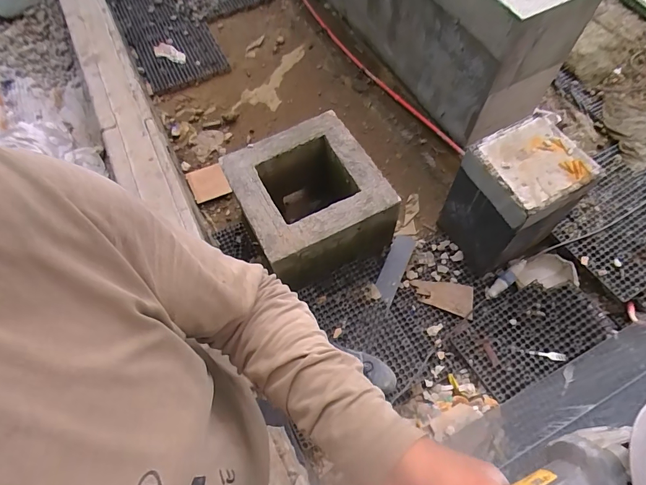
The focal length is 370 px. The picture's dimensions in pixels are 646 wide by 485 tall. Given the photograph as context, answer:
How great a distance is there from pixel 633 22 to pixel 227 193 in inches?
85.98

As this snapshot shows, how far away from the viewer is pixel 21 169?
18.3 cm

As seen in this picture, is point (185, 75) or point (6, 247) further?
point (185, 75)

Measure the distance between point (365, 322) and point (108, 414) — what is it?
1.26 meters

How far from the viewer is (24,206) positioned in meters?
0.18

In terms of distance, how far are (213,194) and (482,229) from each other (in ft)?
3.93

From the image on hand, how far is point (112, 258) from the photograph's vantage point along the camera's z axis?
0.703ft

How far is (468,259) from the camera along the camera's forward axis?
1521mm

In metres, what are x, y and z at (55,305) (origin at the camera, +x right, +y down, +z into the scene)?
(-0.134, 0.032, 0.187)

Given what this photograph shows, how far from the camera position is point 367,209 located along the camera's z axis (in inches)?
50.61

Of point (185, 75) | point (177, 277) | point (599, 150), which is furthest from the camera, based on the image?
point (185, 75)

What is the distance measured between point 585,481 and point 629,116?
2.04m

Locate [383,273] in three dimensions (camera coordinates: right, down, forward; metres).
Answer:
(0.244, 0.123, 1.491)

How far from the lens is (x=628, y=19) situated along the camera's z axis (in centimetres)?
187.1

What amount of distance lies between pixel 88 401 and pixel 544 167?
4.217 ft

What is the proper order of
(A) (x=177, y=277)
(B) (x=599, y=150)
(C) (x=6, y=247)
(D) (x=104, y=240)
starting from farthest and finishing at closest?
(B) (x=599, y=150), (A) (x=177, y=277), (D) (x=104, y=240), (C) (x=6, y=247)

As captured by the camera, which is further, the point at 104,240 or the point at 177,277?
the point at 177,277

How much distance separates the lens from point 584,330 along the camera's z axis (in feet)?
4.27

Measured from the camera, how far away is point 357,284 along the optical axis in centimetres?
144.9

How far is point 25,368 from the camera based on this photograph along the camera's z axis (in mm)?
171

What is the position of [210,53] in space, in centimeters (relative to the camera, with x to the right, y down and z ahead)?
(-65.2, -109.7, 216.0)

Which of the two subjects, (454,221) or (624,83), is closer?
(454,221)

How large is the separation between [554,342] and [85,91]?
2499 mm
